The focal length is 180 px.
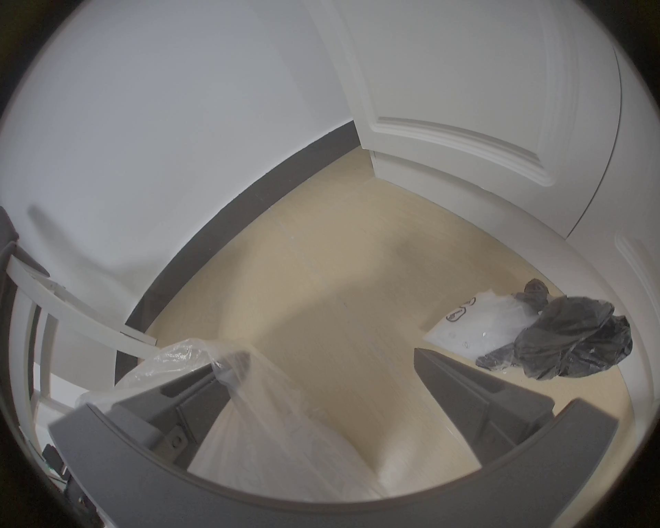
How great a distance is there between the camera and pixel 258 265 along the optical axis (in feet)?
1.296

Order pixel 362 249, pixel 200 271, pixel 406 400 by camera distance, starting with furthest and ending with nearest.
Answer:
pixel 200 271
pixel 362 249
pixel 406 400

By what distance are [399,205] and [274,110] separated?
1.272ft

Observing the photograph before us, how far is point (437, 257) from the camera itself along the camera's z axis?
10.28 inches

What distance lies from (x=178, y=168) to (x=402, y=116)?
48.7 centimetres

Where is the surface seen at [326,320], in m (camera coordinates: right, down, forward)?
(-0.005, 0.089, 0.274)

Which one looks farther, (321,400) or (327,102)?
(327,102)

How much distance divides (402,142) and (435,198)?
0.127 metres

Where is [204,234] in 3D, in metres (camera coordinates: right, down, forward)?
(-0.362, -0.084, 0.443)

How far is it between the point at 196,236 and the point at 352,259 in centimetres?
44.3

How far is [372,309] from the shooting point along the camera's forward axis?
257mm

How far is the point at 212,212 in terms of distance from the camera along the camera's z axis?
424mm

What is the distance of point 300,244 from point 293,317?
0.159m

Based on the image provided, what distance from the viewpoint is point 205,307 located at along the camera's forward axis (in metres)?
0.389

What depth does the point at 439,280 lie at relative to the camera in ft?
0.793

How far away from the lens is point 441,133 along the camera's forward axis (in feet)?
0.644

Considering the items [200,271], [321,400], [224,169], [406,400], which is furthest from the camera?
[200,271]

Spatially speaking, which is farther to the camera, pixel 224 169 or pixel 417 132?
pixel 224 169

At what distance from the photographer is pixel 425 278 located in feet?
0.827

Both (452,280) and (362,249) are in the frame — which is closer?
(452,280)

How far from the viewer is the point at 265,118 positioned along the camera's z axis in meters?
0.350

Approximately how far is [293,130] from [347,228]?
0.318 meters

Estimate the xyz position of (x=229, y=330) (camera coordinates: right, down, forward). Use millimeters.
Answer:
(-206, 137, 321)
